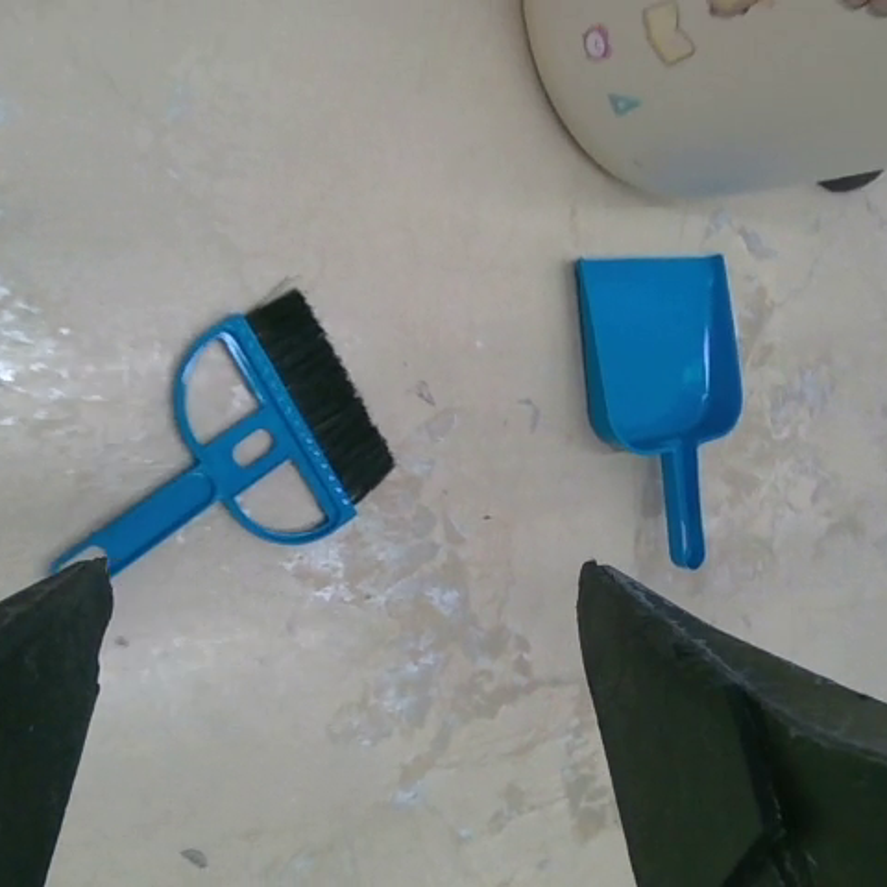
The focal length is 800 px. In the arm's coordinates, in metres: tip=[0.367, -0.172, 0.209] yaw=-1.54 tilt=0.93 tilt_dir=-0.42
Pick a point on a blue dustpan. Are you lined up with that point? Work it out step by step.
Blue dustpan: at (664, 377)
Spot straight below the gripper: (111, 492)
Offset right in the image ≈ 0.321 m
Offset up in the image ≈ 0.056 m
Image right, in the arm's axes = (cos(yaw), sin(yaw)) = (cos(-1.54), sin(-1.54)) = (0.031, -1.000)
Image up, in the arm's axes = (-sin(yaw), cos(yaw)) = (1.000, 0.031)
Move = offset right × image right + offset up × image up = 0.321 × (0.031, -1.000) + 0.056 × (1.000, 0.031) = (0.066, -0.319) m
Goal = tip + move = (0.367, -0.172) + (0.066, -0.319) = (0.433, -0.491) m
Distance to move = √(0.066² + (-0.319)²) = 0.326 m
Lined up (within 0.02 m)? 0.326 ≥ 0.02, so no
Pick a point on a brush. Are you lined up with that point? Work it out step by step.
Brush: at (326, 438)
Spot straight below the gripper: (111, 492)
Offset right in the image ≈ 0.094 m
Offset up in the image ≈ 0.021 m
Image right, in the arm's axes = (cos(yaw), sin(yaw)) = (cos(-1.54), sin(-1.54)) = (0.031, -1.000)
Image up, in the arm's axes = (-sin(yaw), cos(yaw)) = (1.000, 0.031)
Move = offset right × image right + offset up × image up = 0.094 × (0.031, -1.000) + 0.021 × (1.000, 0.031) = (0.024, -0.093) m
Goal = tip + move = (0.367, -0.172) + (0.024, -0.093) = (0.391, -0.265) m
Distance to move = √(0.024² + (-0.093)²) = 0.096 m
Lined up (within 0.02 m)? 0.096 ≥ 0.02, so no
